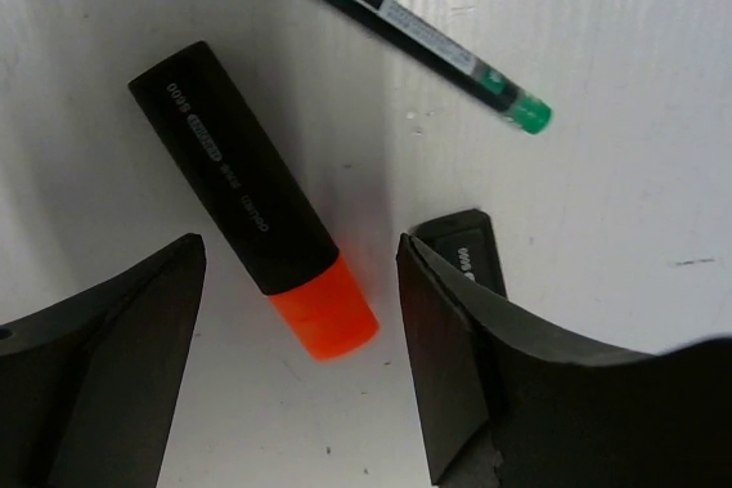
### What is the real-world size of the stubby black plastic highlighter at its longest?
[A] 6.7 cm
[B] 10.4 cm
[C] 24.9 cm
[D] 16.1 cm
[B] 10.4 cm

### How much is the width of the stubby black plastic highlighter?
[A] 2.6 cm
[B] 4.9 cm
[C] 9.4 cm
[A] 2.6 cm

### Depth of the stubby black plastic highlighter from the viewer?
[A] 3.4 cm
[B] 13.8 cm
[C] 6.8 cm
[B] 13.8 cm

